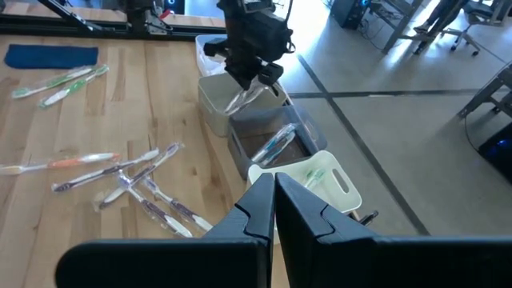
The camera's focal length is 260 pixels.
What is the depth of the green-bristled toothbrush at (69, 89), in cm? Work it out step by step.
True span ~ 18.7 cm
Endpoints: (39, 106), (107, 68)
Span in pixels = sqrt((107 - 39)**2 + (106 - 68)**2) = 78 px
Distance from the camera = focal length * true span / span in pixels = 260 * 18.7 / 78 = 62.3 cm
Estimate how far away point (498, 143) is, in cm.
214.1
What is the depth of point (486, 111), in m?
2.77
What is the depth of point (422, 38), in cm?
327.0
